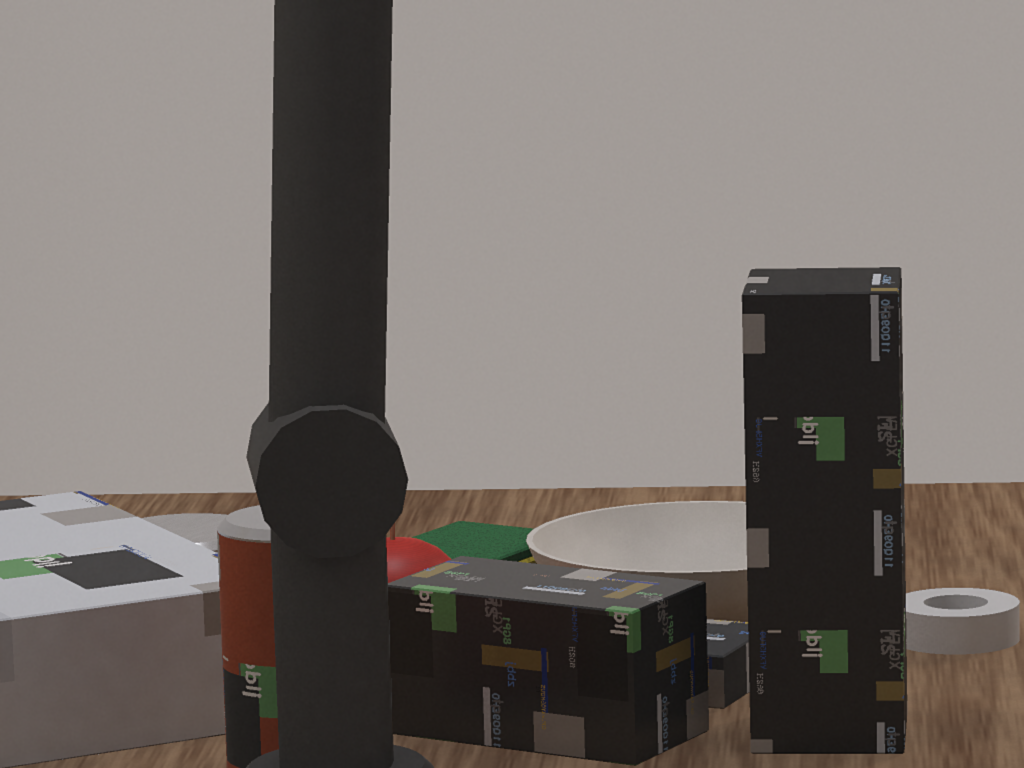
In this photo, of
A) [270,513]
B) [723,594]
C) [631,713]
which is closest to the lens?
[270,513]

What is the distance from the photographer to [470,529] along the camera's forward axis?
2321 millimetres

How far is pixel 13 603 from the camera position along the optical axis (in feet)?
6.632

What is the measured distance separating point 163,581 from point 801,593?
30.3cm

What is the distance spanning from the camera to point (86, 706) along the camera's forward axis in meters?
2.016

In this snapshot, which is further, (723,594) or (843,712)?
(723,594)

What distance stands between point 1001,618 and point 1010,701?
103mm

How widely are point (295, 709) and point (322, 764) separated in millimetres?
25

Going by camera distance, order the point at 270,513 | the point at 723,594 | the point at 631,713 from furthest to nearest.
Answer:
the point at 723,594 > the point at 631,713 > the point at 270,513

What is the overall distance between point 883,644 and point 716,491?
59.5 centimetres

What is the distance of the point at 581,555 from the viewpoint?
229.4cm

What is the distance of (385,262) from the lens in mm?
1819

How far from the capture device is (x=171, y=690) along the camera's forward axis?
203.4cm

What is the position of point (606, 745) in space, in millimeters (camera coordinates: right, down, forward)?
(42, 162, 1982)

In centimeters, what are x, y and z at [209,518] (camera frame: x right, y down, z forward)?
(-16.1, 7.2, 236.1)

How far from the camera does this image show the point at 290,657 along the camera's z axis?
1836mm

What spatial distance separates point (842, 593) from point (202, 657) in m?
0.299

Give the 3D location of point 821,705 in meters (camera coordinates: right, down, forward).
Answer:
(0.139, 0.144, 1.983)

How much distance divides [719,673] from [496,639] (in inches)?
4.89

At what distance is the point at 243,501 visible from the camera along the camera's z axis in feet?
8.452

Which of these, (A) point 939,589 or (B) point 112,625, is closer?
(B) point 112,625

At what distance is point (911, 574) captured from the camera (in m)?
2.338

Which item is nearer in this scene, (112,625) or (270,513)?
(270,513)
